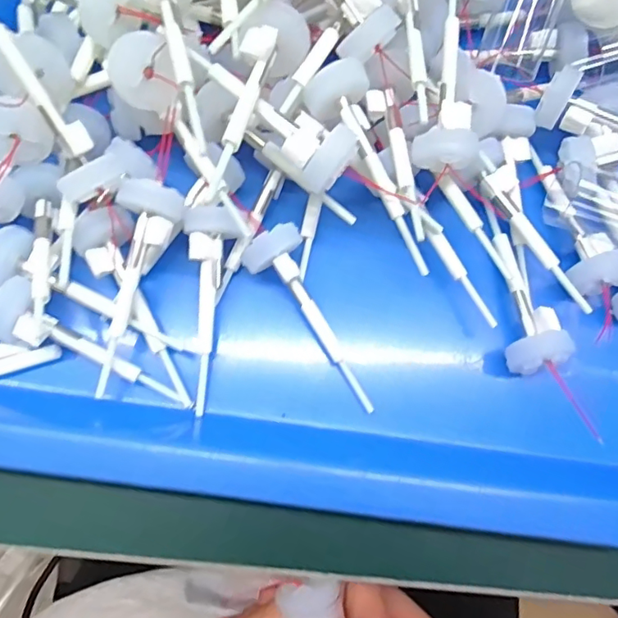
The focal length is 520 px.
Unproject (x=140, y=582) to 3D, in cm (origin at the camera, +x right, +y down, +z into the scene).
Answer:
(-11.1, 18.0, 34.4)

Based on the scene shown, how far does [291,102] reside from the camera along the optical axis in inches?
6.27

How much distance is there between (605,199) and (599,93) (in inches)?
1.50

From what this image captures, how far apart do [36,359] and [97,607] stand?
0.809ft

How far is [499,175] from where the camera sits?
18.1 cm

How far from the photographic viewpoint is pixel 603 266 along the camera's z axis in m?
0.17

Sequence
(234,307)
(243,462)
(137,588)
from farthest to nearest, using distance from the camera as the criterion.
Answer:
1. (137,588)
2. (234,307)
3. (243,462)

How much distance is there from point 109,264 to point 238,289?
0.141 ft

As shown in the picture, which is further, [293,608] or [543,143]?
[543,143]

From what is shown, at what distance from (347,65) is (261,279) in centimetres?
7.4

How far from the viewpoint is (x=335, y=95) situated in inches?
6.37

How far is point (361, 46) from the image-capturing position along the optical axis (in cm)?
15.9

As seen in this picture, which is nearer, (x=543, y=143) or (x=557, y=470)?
(x=557, y=470)

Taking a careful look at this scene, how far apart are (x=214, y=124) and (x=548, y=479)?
0.15 metres

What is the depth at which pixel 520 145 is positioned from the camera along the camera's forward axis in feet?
0.61

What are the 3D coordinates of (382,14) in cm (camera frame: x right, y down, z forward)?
(2.2, -8.8, 15.7)

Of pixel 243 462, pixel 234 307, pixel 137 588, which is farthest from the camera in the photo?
pixel 137 588

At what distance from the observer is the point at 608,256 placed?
16.8 centimetres

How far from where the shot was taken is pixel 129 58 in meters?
0.15

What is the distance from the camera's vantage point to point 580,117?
179 mm

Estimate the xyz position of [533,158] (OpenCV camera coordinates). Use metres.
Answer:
(0.081, -0.054, 0.188)

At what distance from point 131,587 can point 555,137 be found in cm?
35.4
